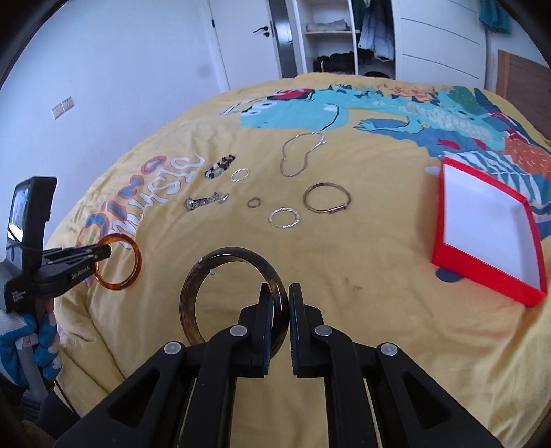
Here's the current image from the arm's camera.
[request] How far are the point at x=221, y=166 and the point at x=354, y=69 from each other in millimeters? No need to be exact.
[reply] About 1471 mm.
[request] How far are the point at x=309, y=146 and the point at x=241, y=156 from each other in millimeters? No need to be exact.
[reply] About 141 mm.
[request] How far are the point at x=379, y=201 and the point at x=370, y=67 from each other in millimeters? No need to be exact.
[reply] About 1847 mm.
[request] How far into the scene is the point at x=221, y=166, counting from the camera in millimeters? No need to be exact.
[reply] About 409 mm.
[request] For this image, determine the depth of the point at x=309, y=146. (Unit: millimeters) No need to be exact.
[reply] About 397 mm.
